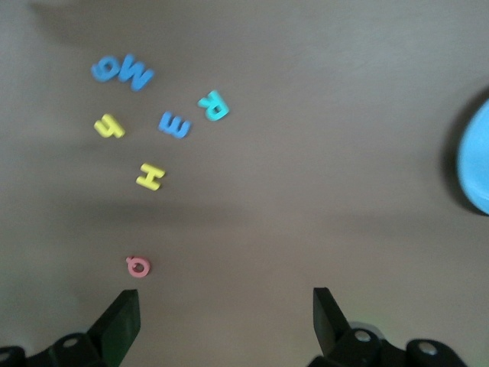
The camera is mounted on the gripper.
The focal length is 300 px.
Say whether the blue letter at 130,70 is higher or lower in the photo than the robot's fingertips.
Higher
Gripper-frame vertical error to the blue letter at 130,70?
Up 17.8 cm
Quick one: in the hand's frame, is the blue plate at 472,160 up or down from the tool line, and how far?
Up 6.6 cm
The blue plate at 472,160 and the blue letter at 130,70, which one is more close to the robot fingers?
The blue letter
